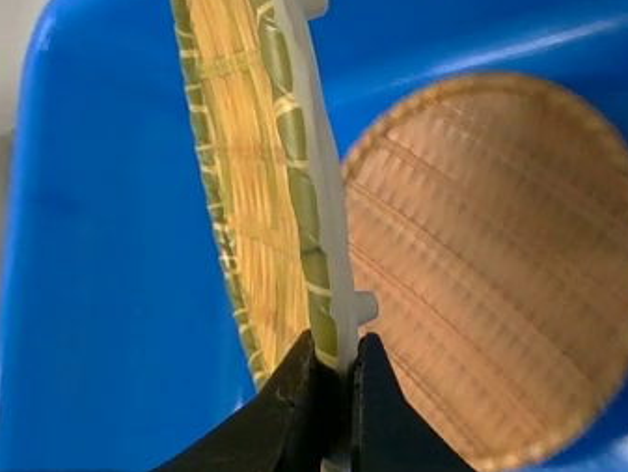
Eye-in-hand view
(1) Is the spot at pixel column 599, row 109 out past 70 cm from the camera?
[A] No [B] Yes
Solution: A
(2) Is the spot at pixel column 369, row 265 nearer the camera than the spot at pixel column 150, row 58, or is it the reverse?
[A] the spot at pixel column 150, row 58 [B] the spot at pixel column 369, row 265
Solution: B
(3) What's the distance to the spot at pixel column 194, row 236 from the camera position?
[A] 13.4 cm [B] 24.8 cm [C] 46.0 cm
Solution: C
(4) Between the spot at pixel column 310, row 351 and the spot at pixel column 347, row 181, how much farther out is the latter?
[A] 25.0 cm [B] 156.8 cm [C] 46.1 cm [D] 85.0 cm
Solution: A
(5) How far off is the spot at pixel column 522, row 17 from whoever took this picture?
[A] 35.0 cm [B] 90.5 cm [C] 56.3 cm
Solution: A
